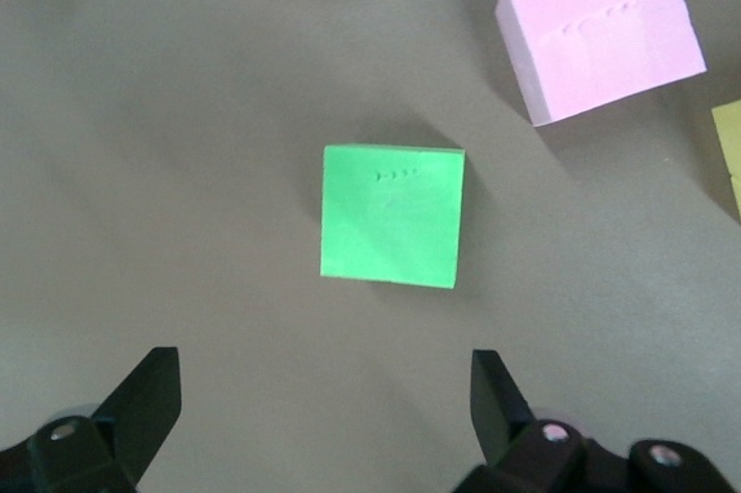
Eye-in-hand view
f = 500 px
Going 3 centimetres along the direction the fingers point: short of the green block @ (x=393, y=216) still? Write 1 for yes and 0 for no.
1
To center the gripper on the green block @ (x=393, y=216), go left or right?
right
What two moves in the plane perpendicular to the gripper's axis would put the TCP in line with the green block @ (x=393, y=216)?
right: 2.6 centimetres, up: 4.5 centimetres
